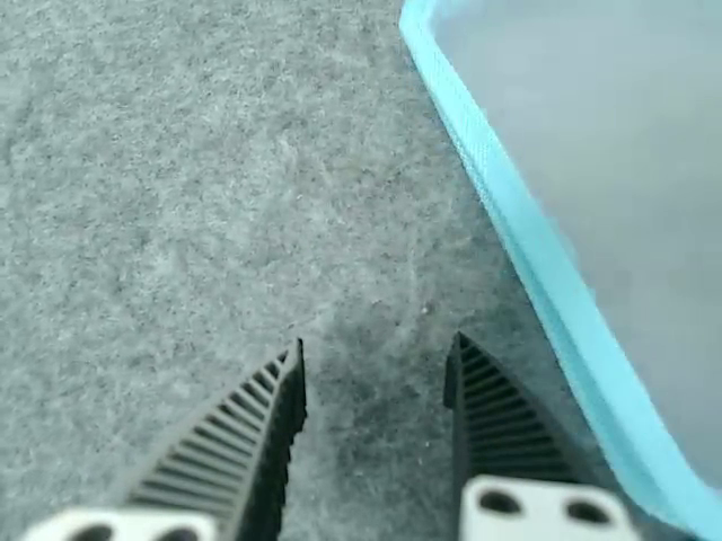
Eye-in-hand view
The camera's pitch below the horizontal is 67°.
